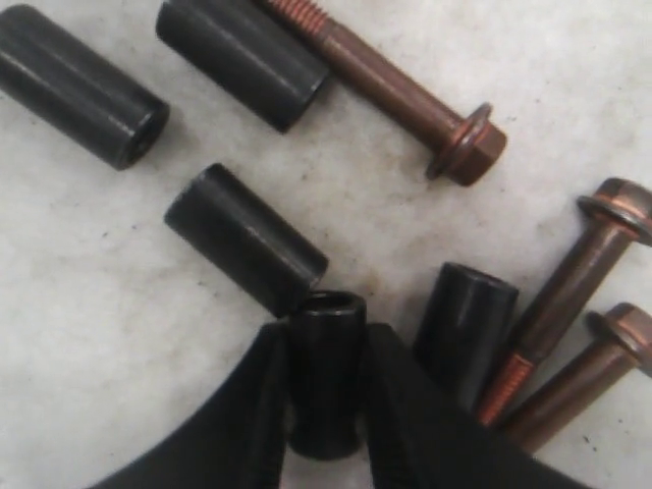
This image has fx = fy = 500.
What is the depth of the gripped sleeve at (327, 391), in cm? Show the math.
Actual size ≈ 3.6 cm
Opposite edges: (327, 290), (327, 459)
Size in the image = 459 - 290 = 169 px
Depth = focal length · actual size / size in the image = 500 · 3.6 / 169 = 10.7 cm
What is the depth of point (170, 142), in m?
0.113
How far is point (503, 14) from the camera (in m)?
0.117
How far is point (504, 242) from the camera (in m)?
0.123
